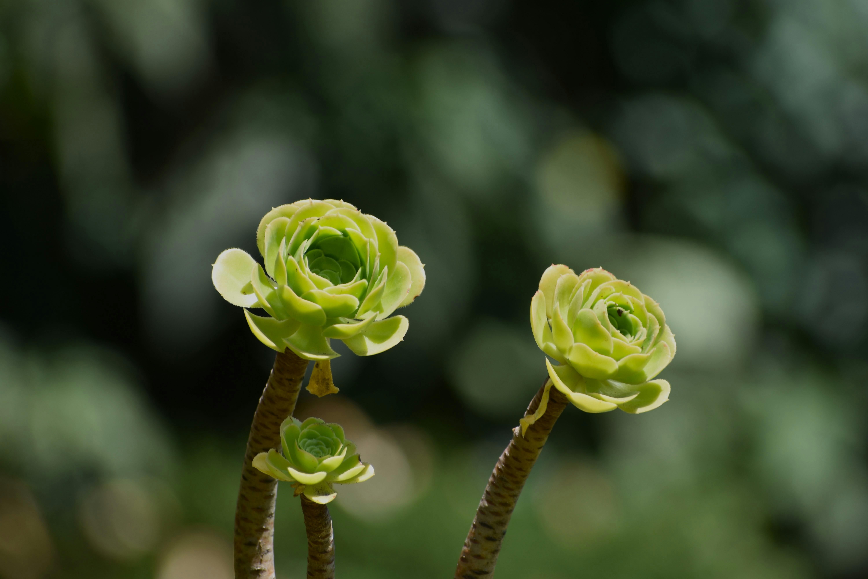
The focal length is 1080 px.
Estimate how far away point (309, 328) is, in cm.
49.0
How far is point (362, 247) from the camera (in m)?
0.519
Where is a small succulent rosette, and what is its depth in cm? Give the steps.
Position in the image: (322, 282)
Endpoints: (213, 270), (419, 292)
Size in pixels = √((419 − 213)² + (292 − 270)²) = 207 px
True size ≈ 9.8 cm
Depth = focal length × true size / size in pixels = 1080 × 9.8 / 207 = 51.1 cm
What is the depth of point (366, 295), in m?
0.504
